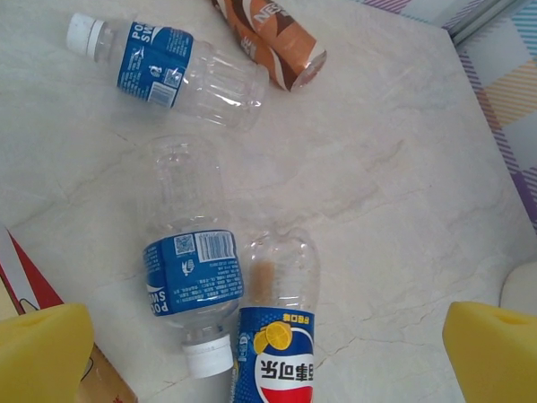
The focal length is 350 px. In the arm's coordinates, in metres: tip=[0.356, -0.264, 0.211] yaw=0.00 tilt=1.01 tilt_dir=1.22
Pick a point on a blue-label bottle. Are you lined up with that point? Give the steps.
Blue-label bottle: pixel (186, 263)
Where the gripper would land if lowered straight down: (136, 348)
Error right in the image ≈ 0.013 m
Error up in the image ≈ 0.047 m
Image right, in the arm's axes = (cos(yaw), sin(yaw)) = (cos(0.00), sin(0.00)) = (1.000, 0.000)
Image up, in the arm's axes = (-sin(yaw), cos(yaw)) = (0.000, 1.000)
Move = error right * image right + error up * image up = 0.013 * (1.000, 0.000) + 0.047 * (0.000, 1.000) = (0.013, 0.047) m
New position = tip + move = (0.356, -0.264) + (0.013, 0.047) = (0.369, -0.217) m
Length of the move = sqrt(0.013^2 + 0.047^2) = 0.049 m
Lined up (within 0.02 m)? 0.049 >= 0.02, so no
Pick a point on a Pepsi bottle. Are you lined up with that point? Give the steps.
Pepsi bottle: pixel (277, 330)
Where the gripper would land if lowered straight down: (136, 348)
Error right in the image ≈ 0.078 m
Error up in the image ≈ 0.010 m
Image right, in the arm's axes = (cos(yaw), sin(yaw)) = (cos(0.00), sin(0.00)) = (1.000, 0.000)
Image up, in the arm's axes = (-sin(yaw), cos(yaw)) = (0.000, 1.000)
Move = error right * image right + error up * image up = 0.078 * (1.000, 0.000) + 0.010 * (0.000, 1.000) = (0.078, 0.010) m
New position = tip + move = (0.356, -0.264) + (0.078, 0.010) = (0.434, -0.254) m
Length of the move = sqrt(0.078^2 + 0.010^2) = 0.079 m
Lined up (within 0.02 m)? 0.079 >= 0.02, so no
